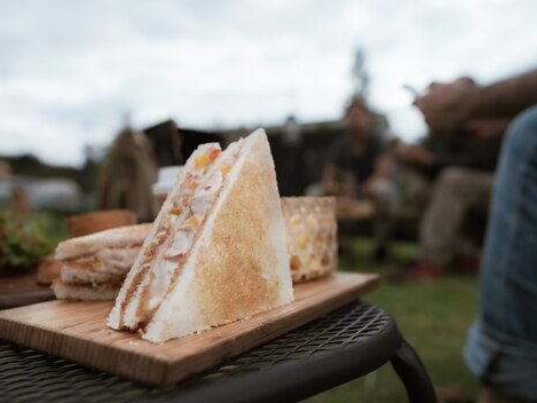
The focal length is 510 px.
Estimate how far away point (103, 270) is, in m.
0.334
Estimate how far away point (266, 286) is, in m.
0.310
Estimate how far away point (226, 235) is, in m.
0.285
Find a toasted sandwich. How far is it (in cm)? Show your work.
Pixel: (211, 246)
Edges: (154, 340), (268, 145)
Size in pixels = √((268 − 154)² + (340 − 145)²) = 226 px
Actual size ≈ 13.0 cm
Distance from the camera = focal length × actual size / size in pixels = 510 × 13.0 / 226 = 29.3 cm
